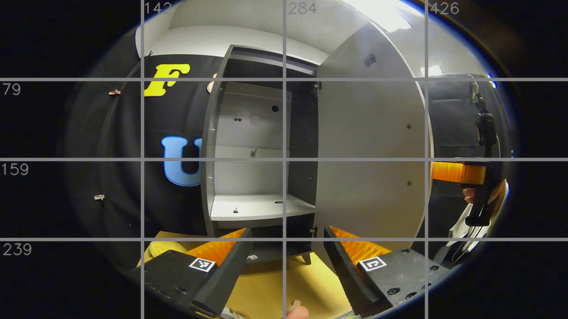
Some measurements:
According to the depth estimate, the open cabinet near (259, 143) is 70.7 centimeters from the camera.
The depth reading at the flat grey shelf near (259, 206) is 49.2 centimeters.
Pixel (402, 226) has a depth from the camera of 18.7 centimeters.
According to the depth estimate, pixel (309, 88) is 56.9 centimeters from the camera.
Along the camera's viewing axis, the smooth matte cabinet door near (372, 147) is 28.8 centimeters out.
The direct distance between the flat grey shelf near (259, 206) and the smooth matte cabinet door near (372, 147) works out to 40.6 centimeters.
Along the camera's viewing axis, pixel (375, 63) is 23.8 centimeters out.
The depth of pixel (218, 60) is 77.1 centimeters.
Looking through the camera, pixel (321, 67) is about 47.0 centimeters away.
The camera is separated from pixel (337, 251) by 9.3 centimeters.
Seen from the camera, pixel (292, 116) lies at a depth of 74.2 centimeters.
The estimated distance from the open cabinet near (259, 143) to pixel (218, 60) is 79.7 centimeters.
